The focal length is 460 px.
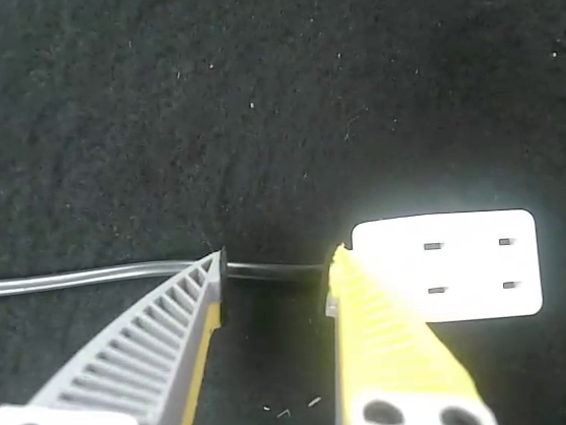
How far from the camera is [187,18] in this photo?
0.488ft

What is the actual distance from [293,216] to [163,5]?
81mm

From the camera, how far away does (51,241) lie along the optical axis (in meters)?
0.137

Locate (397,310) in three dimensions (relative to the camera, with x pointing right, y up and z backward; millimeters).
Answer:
(25, -22, -103)

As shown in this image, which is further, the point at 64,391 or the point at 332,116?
the point at 332,116

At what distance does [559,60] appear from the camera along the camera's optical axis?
162 mm

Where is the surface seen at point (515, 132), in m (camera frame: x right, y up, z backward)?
(0.078, 0.027, -0.157)

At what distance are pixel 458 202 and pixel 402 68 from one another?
4.8 cm

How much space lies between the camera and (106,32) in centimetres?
14.6

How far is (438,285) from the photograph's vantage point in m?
0.127

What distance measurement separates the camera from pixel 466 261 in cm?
12.9

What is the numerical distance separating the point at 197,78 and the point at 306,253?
0.215 feet

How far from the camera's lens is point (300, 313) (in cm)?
14.2

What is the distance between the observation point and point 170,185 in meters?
0.142

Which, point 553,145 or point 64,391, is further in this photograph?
point 553,145

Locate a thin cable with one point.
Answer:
[81, 278]

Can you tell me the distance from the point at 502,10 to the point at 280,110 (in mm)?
86

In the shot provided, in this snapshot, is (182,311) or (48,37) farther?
(48,37)

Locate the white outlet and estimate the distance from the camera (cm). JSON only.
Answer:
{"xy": [446, 264], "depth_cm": 12.8}
